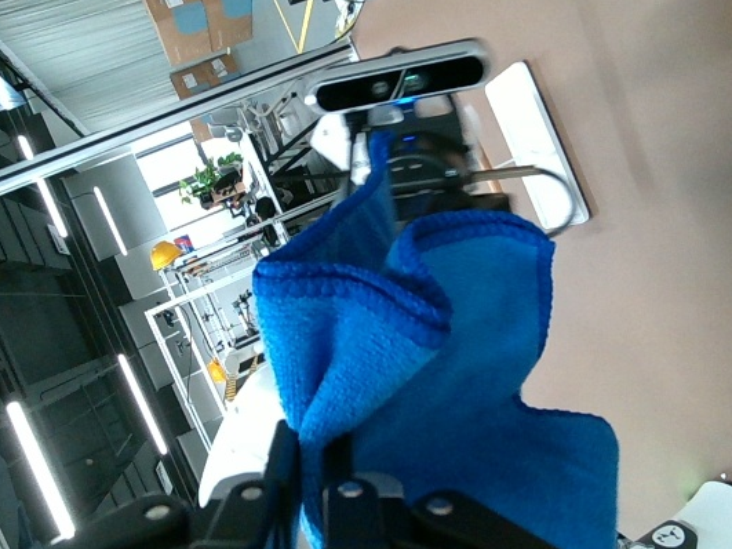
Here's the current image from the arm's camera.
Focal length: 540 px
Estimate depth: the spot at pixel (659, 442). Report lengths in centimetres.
Roughly 80.9 centimetres.
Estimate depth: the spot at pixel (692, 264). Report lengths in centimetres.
Roughly 61.3 centimetres.
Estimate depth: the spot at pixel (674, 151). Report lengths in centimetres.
Roughly 57.0 centimetres.
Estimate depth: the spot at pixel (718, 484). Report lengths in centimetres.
Roughly 69.5 centimetres.
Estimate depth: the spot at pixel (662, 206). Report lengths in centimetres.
Roughly 61.9 centimetres.
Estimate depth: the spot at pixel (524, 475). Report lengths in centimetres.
Roughly 16.1 centimetres.
